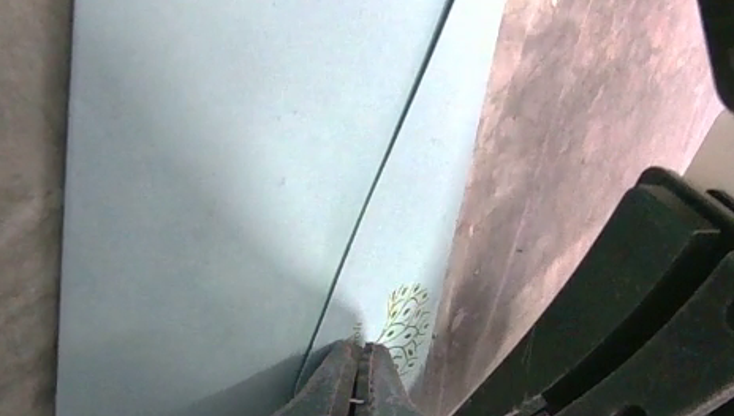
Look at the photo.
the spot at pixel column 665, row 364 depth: 0.142 metres
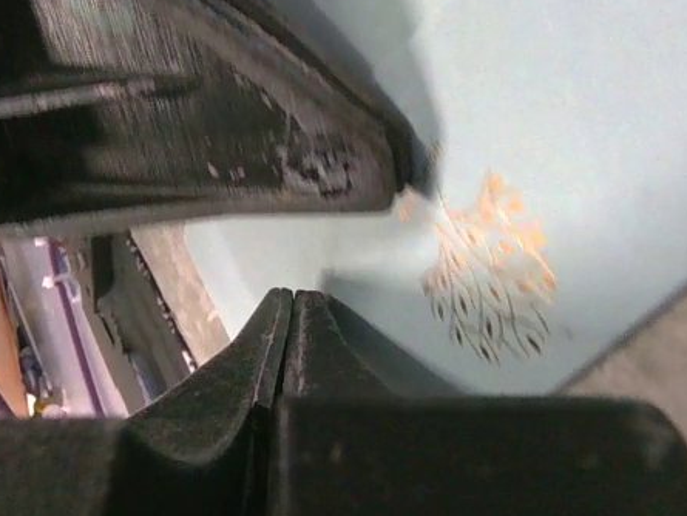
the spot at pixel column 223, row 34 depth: 0.098 metres
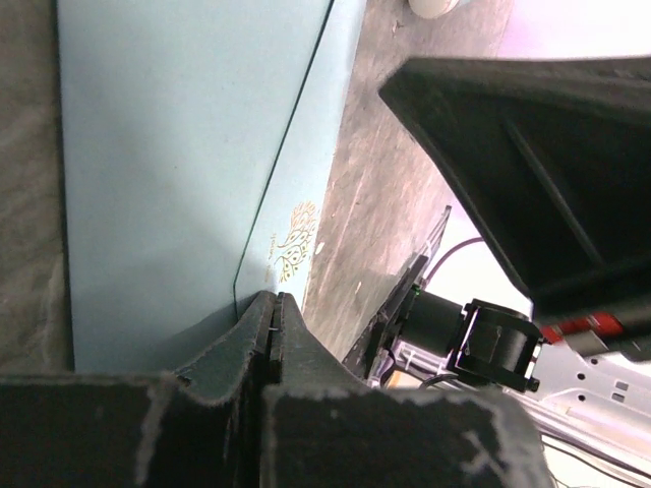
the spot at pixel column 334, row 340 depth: 0.281 metres
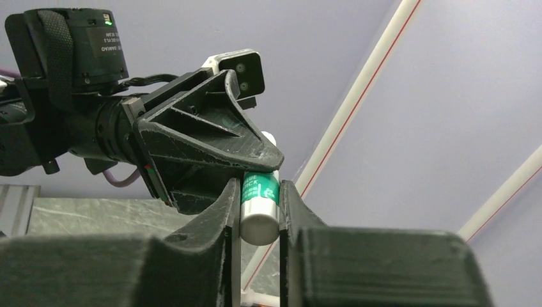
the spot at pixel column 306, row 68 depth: 0.772 metres
